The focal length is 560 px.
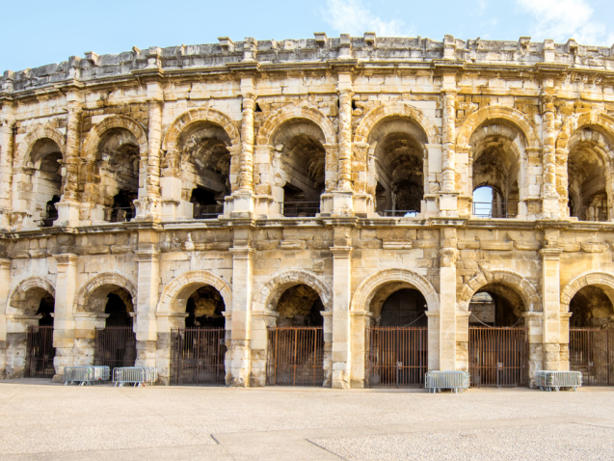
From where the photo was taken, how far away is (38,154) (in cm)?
2142

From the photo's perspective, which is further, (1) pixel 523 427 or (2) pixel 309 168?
(2) pixel 309 168

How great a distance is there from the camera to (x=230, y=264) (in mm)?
17279

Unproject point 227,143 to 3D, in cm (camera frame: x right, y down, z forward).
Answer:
(-230, -274, 1940)

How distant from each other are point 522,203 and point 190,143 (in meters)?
10.4

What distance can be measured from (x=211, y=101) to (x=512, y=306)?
1126 cm

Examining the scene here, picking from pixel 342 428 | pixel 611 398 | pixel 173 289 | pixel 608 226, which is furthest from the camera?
pixel 173 289

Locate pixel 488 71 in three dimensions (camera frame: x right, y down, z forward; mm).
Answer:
(5407, -4703, 16278)

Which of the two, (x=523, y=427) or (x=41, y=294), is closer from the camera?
(x=523, y=427)

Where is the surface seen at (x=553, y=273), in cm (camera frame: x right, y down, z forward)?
(696, 118, 1474)

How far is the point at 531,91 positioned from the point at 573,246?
479 cm

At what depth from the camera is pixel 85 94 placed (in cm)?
2012

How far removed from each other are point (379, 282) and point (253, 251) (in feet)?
12.4

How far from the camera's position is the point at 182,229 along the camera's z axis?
17.8 m

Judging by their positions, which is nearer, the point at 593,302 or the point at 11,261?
the point at 593,302

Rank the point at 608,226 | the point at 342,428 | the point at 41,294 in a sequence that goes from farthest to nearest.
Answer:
the point at 41,294 → the point at 608,226 → the point at 342,428

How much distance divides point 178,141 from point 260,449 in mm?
13244

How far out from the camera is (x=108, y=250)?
1885cm

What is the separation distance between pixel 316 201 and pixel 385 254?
5.47 metres

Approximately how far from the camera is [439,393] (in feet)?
44.5

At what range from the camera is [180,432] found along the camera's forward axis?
863 centimetres

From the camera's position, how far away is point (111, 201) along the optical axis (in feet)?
66.9

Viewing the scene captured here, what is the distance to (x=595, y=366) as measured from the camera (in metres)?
15.7
